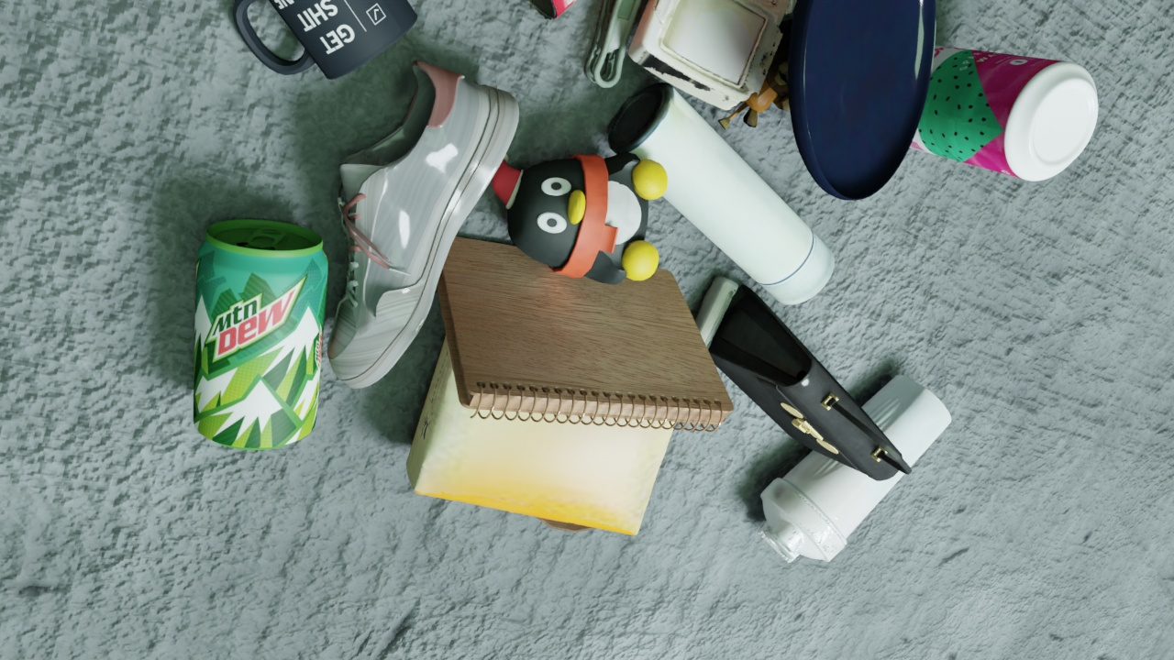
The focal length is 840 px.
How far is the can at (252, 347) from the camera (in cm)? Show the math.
Edges: (265, 220), (250, 449)
Physical size across the line of sight ~ 15.9 cm
Size in pixels = sqrt((265 - 250)**2 + (449 - 220)**2) = 229 px
Distance from the camera = focal length * physical size / size in pixels = 840 * 15.9 / 229 = 58.3 cm
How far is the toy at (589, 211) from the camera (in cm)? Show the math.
Edges: (491, 183), (667, 183)
Physical size across the line of sight ~ 13.2 cm
Size in pixels = 667 - 491 = 176 px
Distance from the camera = focal length * physical size / size in pixels = 840 * 13.2 / 176 = 63.0 cm
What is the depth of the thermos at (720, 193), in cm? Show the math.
Edges: (624, 102), (816, 294)
Physical size across the line of sight ~ 22.4 cm
Size in pixels = sqrt((816 - 624)**2 + (294 - 102)**2) = 272 px
Distance from the camera = focal length * physical size / size in pixels = 840 * 22.4 / 272 = 69.2 cm
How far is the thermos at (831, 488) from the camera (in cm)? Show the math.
Edges: (773, 549), (931, 391)
Physical size across the line of sight ~ 22.9 cm
Size in pixels = sqrt((931 - 773)**2 + (549 - 391)**2) = 223 px
Distance from the camera = focal length * physical size / size in pixels = 840 * 22.9 / 223 = 86.3 cm
